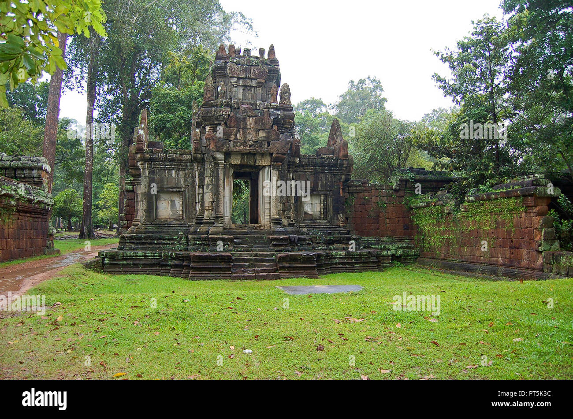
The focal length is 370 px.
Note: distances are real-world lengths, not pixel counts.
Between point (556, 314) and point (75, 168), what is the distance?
3873 centimetres

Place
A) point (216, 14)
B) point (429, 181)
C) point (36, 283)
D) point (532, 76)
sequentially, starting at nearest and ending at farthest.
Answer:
point (36, 283)
point (532, 76)
point (429, 181)
point (216, 14)

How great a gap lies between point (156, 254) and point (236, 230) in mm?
2869

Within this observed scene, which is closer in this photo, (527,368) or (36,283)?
(527,368)

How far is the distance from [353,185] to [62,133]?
78.3 feet

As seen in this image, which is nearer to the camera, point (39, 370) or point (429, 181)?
point (39, 370)

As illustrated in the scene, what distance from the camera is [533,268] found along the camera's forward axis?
9453mm

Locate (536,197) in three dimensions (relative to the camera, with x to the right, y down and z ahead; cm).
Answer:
(637, -30, 948)

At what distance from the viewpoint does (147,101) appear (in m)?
30.1

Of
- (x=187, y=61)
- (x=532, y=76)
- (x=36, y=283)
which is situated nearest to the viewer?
(x=36, y=283)

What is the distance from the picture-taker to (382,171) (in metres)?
25.9

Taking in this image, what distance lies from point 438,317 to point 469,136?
9.94 metres

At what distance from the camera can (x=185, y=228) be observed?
1348 cm

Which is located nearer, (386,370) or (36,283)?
(386,370)

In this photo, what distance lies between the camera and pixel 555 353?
13.4ft

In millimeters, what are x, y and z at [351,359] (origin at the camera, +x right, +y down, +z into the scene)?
(730, 1683, 4172)

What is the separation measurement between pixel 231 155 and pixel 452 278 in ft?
27.1

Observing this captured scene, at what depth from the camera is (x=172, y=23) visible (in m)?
29.5

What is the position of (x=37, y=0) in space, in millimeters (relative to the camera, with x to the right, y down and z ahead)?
(-1914, -1607, 2852)

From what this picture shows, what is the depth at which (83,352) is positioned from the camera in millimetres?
4305

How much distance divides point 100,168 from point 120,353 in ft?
128

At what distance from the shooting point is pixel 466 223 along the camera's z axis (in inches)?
484
